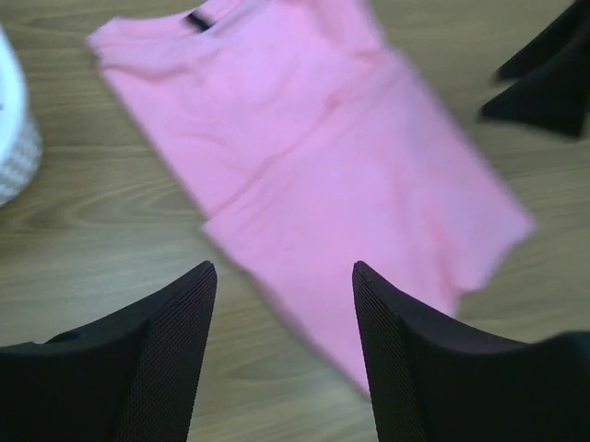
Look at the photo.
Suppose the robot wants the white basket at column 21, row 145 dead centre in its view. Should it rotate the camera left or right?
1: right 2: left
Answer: 2
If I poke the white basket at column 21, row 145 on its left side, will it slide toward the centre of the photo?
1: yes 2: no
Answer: 1
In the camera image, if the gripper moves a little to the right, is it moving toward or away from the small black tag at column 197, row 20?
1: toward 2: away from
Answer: 2
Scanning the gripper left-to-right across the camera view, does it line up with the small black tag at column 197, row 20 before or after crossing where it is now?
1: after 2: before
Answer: 2
